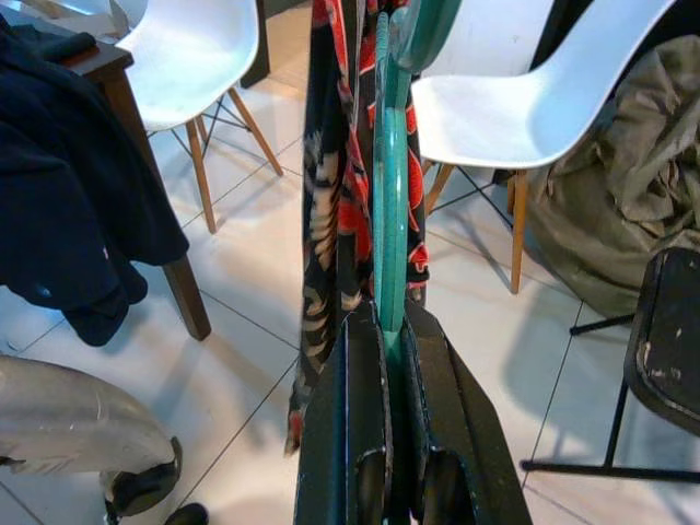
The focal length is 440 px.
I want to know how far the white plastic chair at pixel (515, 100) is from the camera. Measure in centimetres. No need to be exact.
Approx. 106cm
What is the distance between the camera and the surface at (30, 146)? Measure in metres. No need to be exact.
Approx. 0.47m
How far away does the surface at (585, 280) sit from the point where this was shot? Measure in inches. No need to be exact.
Approx. 44in
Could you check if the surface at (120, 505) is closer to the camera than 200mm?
No
